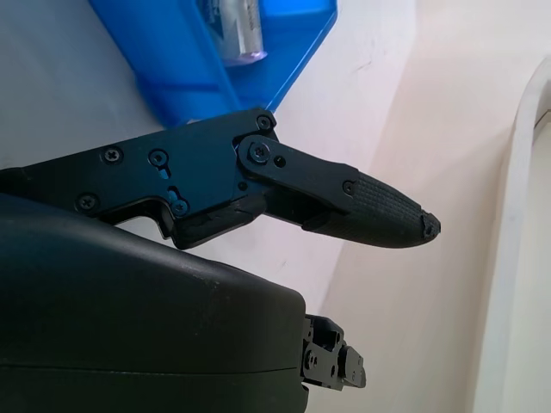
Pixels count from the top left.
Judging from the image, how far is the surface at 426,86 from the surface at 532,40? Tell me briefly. About 19.6 cm.
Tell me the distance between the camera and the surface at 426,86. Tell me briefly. Roughly 65.0 cm from the viewpoint.
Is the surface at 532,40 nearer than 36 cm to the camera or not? Nope
